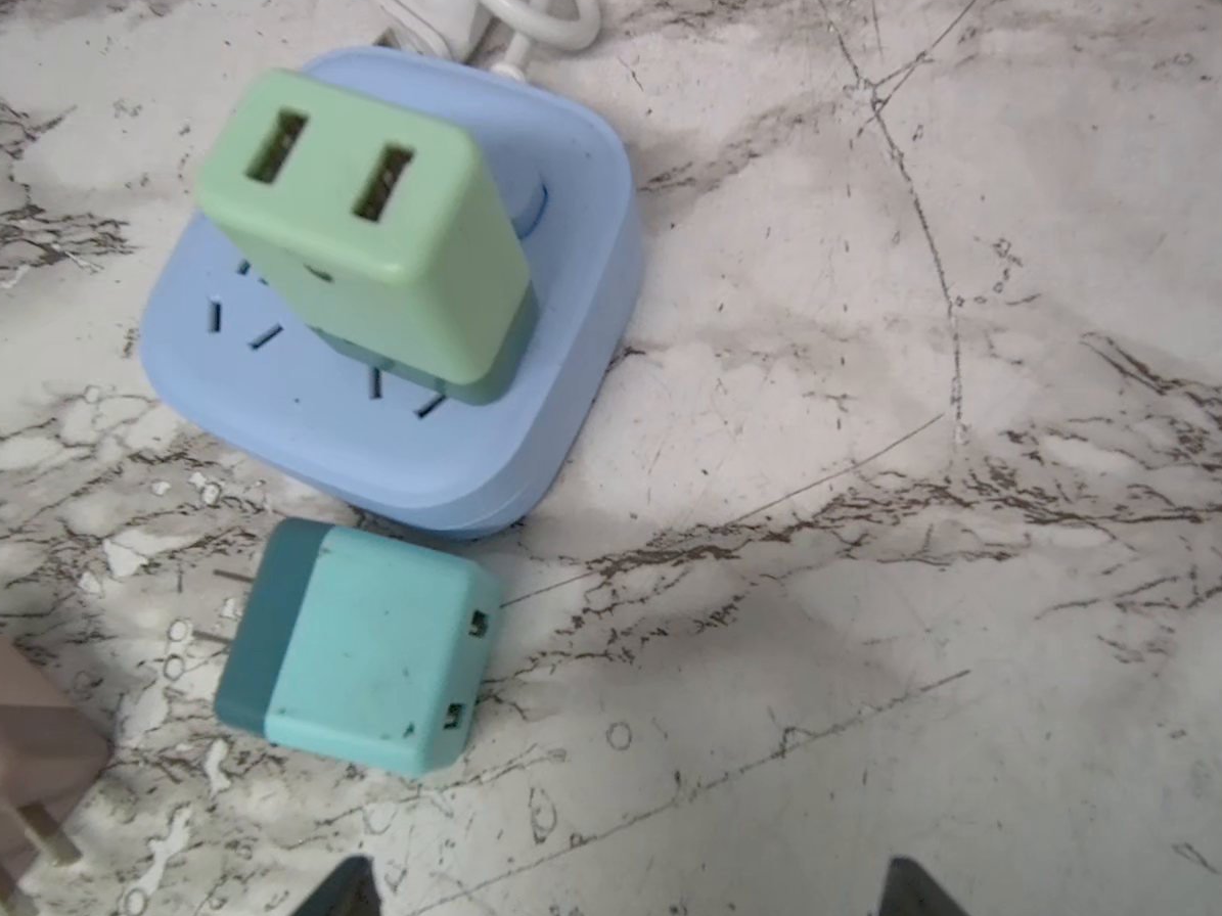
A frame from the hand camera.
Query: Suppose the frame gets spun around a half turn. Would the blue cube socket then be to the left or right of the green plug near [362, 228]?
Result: left
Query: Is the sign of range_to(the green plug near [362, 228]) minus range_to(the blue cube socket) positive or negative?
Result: negative
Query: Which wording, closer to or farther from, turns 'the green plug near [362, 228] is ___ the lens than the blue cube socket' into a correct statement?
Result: closer to
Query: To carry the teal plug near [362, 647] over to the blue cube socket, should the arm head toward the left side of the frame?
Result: no
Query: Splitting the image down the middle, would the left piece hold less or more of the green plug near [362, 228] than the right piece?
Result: more
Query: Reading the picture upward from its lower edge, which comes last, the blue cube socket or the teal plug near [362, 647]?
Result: the blue cube socket
